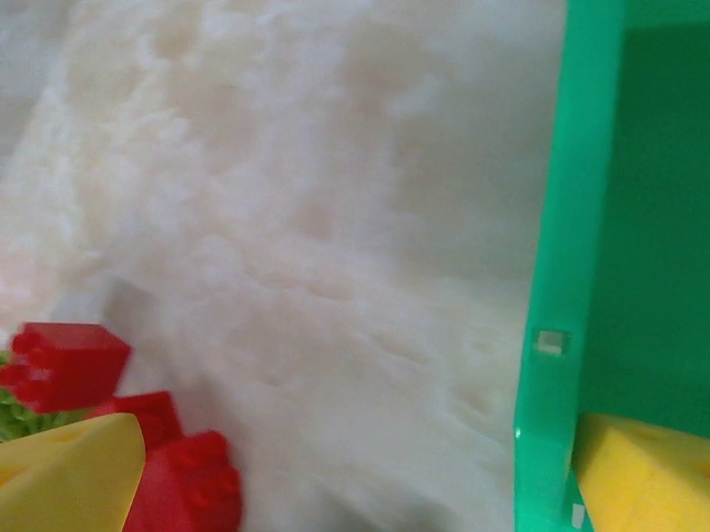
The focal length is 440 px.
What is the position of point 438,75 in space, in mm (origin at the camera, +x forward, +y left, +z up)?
(181, -35, 81)

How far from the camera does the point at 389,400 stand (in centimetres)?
17.0

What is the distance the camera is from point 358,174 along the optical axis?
0.620 feet

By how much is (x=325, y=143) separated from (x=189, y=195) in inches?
3.15

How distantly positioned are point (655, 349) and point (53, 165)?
1.082ft

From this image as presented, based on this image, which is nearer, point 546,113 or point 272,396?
point 546,113

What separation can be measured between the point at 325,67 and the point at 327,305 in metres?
0.11

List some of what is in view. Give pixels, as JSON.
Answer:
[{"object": "green bin wall", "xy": [555, 278]}]

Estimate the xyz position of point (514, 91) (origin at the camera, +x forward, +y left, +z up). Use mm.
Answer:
(168, -62, 69)

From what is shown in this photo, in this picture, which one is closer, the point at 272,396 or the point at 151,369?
the point at 272,396

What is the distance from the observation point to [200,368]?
208 mm

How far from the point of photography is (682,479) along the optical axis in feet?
0.21

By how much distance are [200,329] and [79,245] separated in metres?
0.11

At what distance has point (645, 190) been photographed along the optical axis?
0.14 metres

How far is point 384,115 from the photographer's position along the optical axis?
188 millimetres

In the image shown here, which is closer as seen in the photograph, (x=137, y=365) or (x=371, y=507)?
(x=371, y=507)

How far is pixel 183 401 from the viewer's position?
8.21 inches

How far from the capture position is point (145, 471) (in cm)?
17.2
